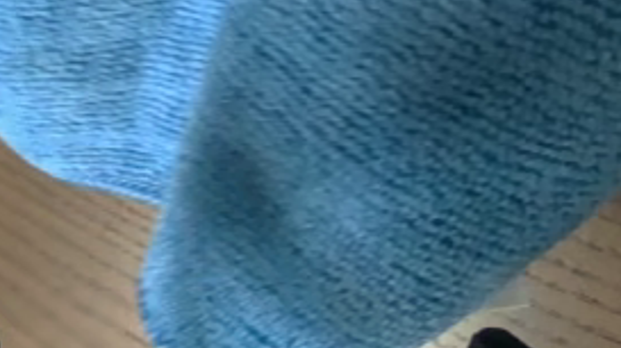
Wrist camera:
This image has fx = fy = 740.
am i right that the spot at pixel (265, 269) is further from camera than the spot at pixel (14, 76) no
depth of the spot at pixel (383, 208)
Use cm. 9.9 cm
need distance the spot at pixel (324, 112) to the spot at pixel (269, 196)
Use cm. 1.5 cm
Assess if the spot at pixel (269, 196) is at a larger distance from the camera than the spot at pixel (19, 260). no
Depth estimate for the spot at pixel (324, 112), please. Use cm. 9.9 cm
Depth reading at the spot at pixel (205, 249), in cm? 11.0 cm
